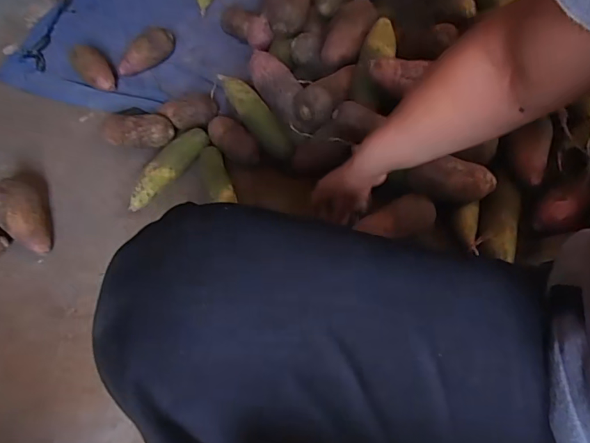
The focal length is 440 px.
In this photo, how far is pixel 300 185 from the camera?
830 millimetres

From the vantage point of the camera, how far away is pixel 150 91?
0.98 metres

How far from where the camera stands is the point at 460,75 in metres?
0.35

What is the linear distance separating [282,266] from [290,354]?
0.139 ft

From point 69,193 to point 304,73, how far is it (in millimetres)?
532

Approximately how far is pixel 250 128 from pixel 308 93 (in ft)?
0.43

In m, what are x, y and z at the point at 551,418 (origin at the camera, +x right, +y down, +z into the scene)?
(0.154, 0.118, 0.265)

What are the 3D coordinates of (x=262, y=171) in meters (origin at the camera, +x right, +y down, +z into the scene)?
(-0.061, -0.095, 0.841)

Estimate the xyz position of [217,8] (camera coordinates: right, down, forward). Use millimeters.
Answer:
(-200, -552, 1148)

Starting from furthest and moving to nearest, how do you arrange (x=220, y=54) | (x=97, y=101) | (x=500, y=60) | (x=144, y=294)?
(x=220, y=54) → (x=97, y=101) → (x=500, y=60) → (x=144, y=294)

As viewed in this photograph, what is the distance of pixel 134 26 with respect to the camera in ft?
4.05

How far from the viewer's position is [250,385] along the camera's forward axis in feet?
0.69

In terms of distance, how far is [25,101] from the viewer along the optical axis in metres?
1.01

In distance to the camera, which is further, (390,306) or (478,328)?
(478,328)

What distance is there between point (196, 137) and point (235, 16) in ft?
1.41

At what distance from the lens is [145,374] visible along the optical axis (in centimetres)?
20.2

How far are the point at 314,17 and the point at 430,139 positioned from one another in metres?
0.68

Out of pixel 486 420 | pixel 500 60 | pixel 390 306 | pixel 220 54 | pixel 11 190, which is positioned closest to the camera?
pixel 390 306

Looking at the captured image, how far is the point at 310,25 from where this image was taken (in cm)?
98.8

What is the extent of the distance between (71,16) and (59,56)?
0.578 feet

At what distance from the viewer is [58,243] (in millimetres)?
771

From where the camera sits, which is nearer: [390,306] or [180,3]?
[390,306]
